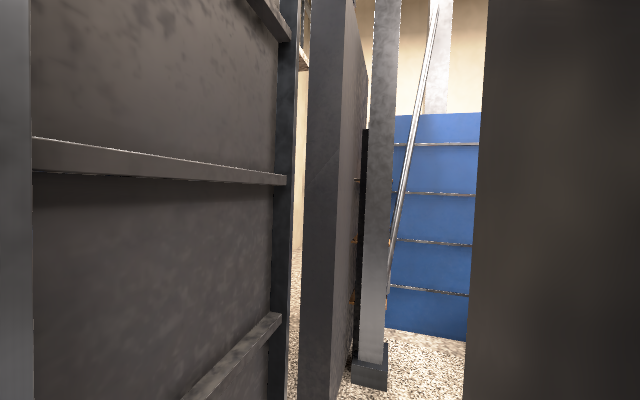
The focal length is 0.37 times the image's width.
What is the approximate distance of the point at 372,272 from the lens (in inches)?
73.30

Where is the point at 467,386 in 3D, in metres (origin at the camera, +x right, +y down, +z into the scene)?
(0.160, 0.203, 0.275)

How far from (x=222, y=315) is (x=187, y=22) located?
0.69 m

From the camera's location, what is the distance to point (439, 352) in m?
2.28

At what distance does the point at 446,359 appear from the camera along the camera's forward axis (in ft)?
7.17

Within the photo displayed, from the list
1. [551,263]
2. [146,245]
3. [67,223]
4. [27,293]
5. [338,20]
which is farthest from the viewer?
[338,20]

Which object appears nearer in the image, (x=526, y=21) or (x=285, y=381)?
(x=526, y=21)

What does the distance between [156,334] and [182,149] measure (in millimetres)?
366

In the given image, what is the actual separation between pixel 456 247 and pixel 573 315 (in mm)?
2642

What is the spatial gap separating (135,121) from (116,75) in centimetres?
7.0

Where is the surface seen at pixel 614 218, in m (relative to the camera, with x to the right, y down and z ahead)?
(0.123, 0.008, 0.106)

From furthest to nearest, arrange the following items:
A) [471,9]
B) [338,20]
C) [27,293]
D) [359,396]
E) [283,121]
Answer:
[471,9], [359,396], [338,20], [283,121], [27,293]

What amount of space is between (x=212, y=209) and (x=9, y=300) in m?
0.39

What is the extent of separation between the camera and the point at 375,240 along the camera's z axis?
1849 millimetres

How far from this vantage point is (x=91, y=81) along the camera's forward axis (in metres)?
0.36

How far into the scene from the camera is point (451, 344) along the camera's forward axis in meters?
2.41

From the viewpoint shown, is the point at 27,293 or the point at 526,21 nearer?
the point at 526,21

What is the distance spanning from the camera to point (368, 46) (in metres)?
5.62

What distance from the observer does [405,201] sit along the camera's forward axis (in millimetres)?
2563

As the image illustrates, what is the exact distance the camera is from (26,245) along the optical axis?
0.25m

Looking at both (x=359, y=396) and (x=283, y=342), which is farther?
(x=359, y=396)

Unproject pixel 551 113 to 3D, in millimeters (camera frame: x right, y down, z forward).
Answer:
(139, -52, 152)

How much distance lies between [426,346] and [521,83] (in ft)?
9.00
